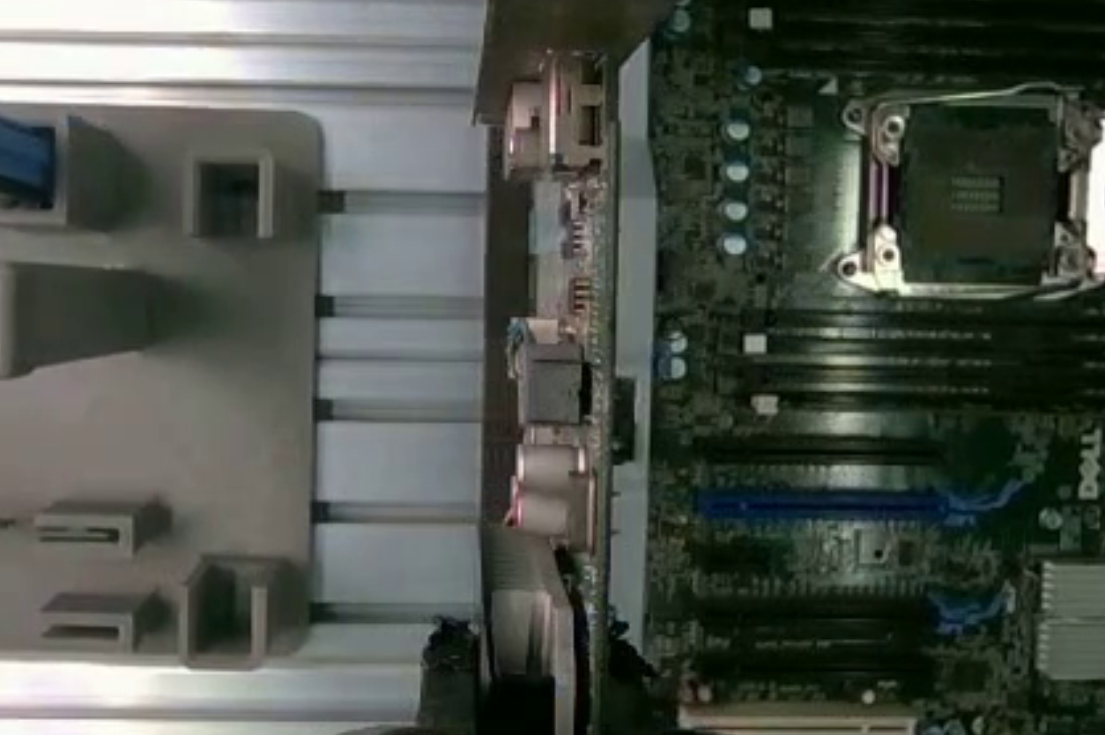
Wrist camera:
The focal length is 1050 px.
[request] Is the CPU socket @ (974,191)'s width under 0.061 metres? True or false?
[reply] False.
